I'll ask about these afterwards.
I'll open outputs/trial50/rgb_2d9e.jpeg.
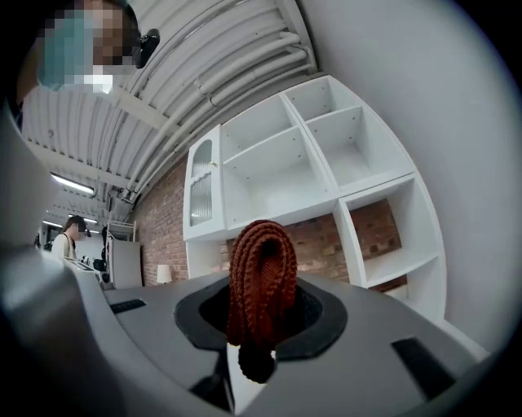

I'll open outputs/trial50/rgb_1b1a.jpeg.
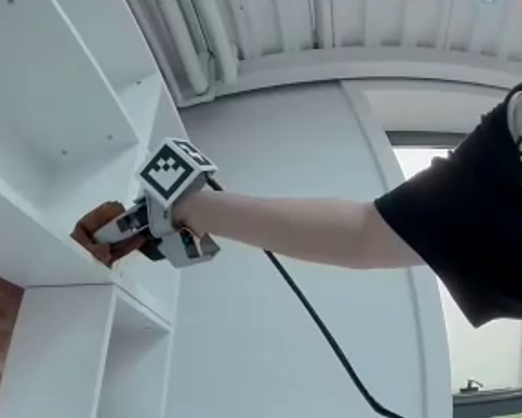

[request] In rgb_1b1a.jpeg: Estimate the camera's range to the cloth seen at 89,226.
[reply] about 35.5cm
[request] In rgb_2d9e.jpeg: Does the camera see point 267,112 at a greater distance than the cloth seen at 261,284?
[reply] yes
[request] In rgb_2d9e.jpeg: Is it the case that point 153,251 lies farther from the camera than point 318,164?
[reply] yes
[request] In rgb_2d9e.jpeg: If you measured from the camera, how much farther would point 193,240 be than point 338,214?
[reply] about 16.6cm
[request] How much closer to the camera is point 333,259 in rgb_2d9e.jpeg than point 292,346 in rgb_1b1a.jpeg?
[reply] 38.5cm
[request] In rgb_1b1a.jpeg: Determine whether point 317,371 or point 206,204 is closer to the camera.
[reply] point 206,204
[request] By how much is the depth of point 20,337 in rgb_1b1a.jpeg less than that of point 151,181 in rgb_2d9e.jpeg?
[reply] 151.8cm
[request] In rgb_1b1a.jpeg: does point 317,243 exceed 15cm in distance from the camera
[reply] yes
